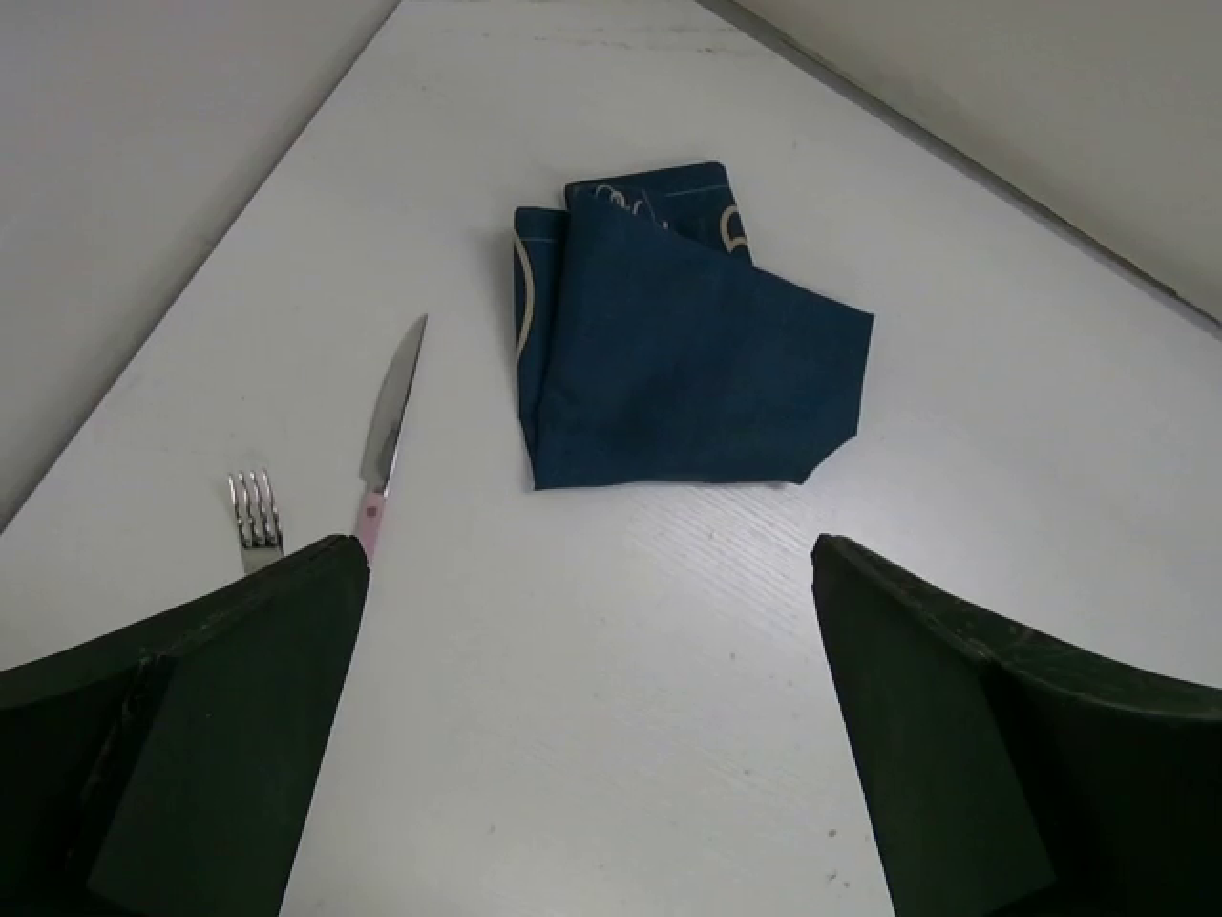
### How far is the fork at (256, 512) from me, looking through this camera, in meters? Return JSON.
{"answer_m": 0.448}

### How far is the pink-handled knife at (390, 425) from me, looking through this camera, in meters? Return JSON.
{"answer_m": 0.473}

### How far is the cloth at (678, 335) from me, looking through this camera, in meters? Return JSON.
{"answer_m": 0.481}

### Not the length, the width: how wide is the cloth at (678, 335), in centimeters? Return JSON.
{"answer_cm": 22.0}

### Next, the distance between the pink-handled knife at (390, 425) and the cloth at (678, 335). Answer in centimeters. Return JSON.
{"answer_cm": 19.2}

